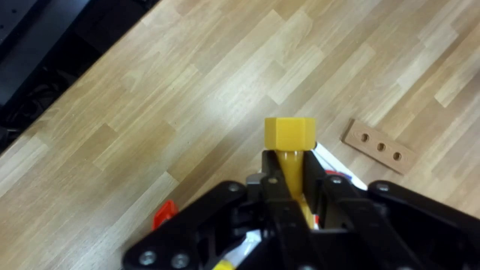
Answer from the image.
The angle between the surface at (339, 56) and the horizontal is 0 deg.
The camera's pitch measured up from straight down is 8 deg.
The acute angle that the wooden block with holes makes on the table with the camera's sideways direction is 28 deg.
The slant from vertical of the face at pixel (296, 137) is 69 deg.
